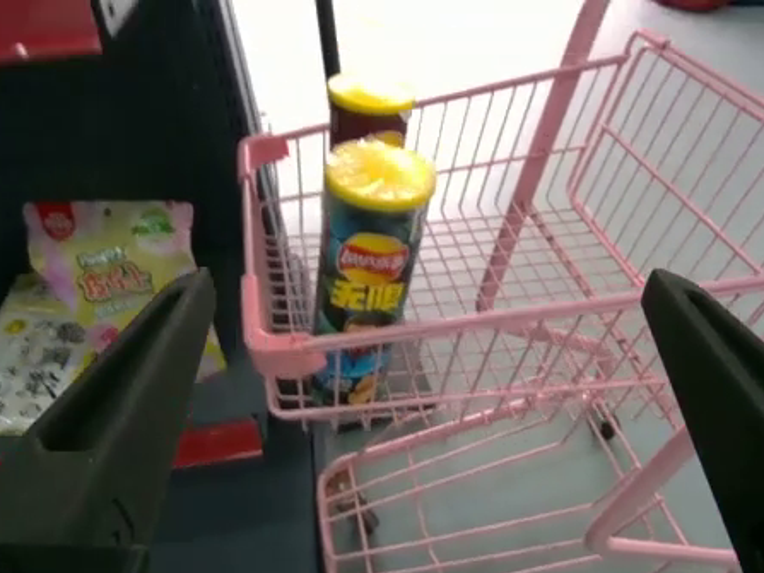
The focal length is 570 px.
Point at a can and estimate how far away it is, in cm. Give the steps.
Position in the image: (371, 103)
Edges: (330, 110), (411, 110)
Span in pixels = 411 - 330 = 81 px
Physical span ≈ 6.2 cm
Depth = focal length · physical span / span in pixels = 570 · 6.2 / 81 = 43.6 cm
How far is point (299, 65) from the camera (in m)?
2.28
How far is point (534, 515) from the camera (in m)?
1.03
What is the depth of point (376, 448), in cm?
103.5
